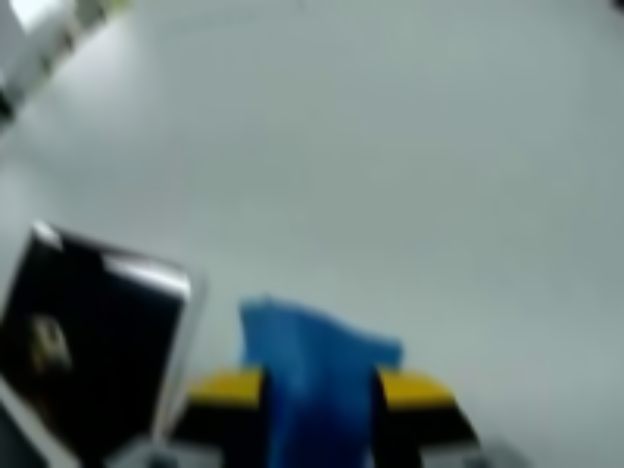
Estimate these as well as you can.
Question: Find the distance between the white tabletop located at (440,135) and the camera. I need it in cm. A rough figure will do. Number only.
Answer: 21

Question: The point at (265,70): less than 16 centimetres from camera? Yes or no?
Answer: no

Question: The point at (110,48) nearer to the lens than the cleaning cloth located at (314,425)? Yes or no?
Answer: no

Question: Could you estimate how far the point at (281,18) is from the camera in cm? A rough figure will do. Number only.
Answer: 35

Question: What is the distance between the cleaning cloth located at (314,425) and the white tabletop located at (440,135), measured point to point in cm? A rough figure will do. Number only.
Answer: 20

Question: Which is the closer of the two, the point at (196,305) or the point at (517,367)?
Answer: point at (517,367)

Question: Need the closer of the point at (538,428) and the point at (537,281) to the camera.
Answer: point at (538,428)

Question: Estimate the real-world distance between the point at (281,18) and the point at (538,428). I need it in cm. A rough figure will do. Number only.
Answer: 49

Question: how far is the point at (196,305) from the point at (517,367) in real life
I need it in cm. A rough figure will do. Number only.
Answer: 18

